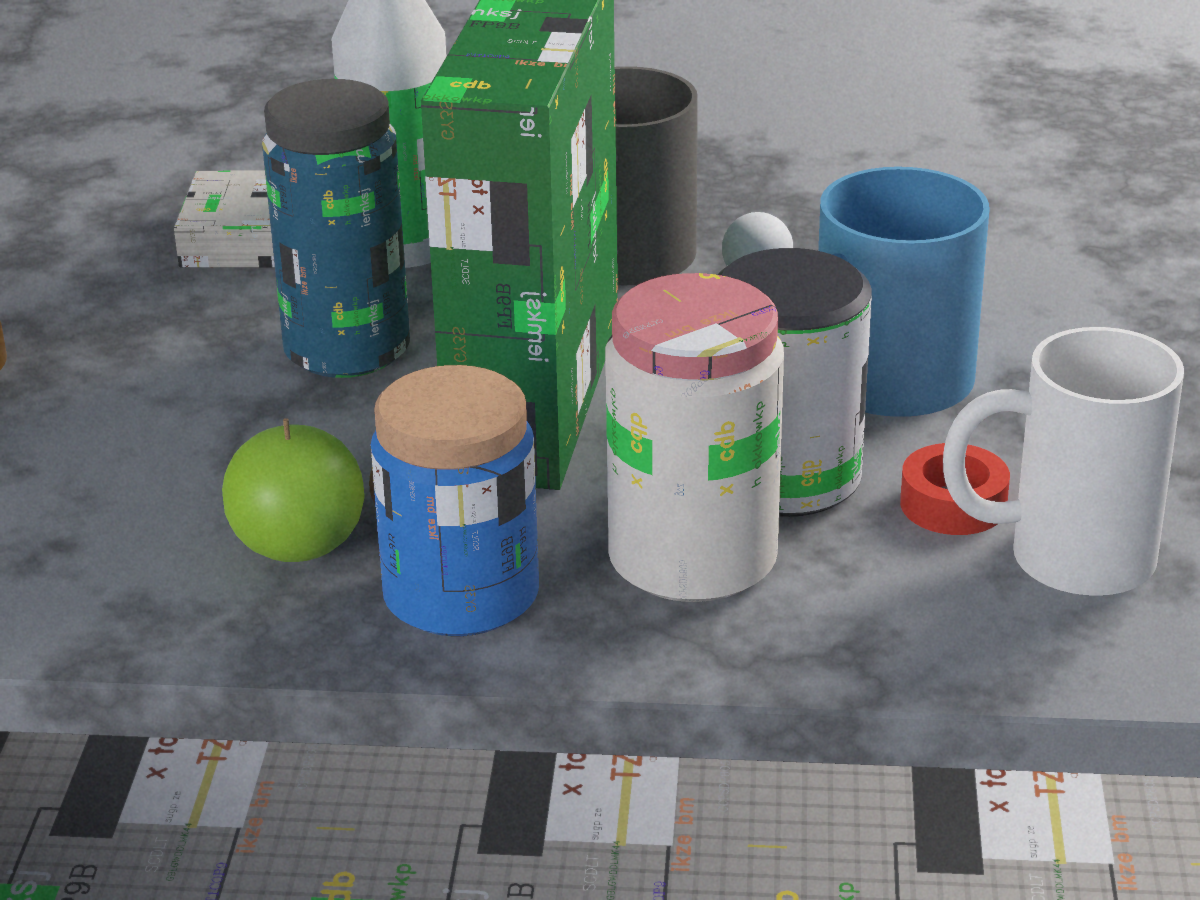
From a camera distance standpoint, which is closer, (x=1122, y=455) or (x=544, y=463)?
(x=1122, y=455)

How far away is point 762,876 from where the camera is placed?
2.090 metres

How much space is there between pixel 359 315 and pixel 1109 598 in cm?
40.8

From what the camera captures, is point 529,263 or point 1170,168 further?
point 1170,168

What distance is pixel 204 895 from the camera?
6.825ft

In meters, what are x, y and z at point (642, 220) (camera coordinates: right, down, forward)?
(0.023, -0.127, 1.290)

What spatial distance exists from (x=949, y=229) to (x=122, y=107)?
1.943ft

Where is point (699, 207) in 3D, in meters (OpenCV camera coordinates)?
(0.059, -0.144, 1.389)

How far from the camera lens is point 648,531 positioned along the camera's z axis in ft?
3.412

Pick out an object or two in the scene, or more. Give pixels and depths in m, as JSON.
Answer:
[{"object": "box", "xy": [527, 207], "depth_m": 1.057}]

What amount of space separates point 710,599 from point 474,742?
127mm

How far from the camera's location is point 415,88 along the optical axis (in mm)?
1276

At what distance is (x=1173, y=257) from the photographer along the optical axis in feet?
4.358

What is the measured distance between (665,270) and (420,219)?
141mm

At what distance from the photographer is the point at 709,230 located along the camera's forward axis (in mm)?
1365

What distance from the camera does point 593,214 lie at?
1165 millimetres

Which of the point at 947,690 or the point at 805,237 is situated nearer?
the point at 947,690

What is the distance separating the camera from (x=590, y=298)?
117.7 centimetres
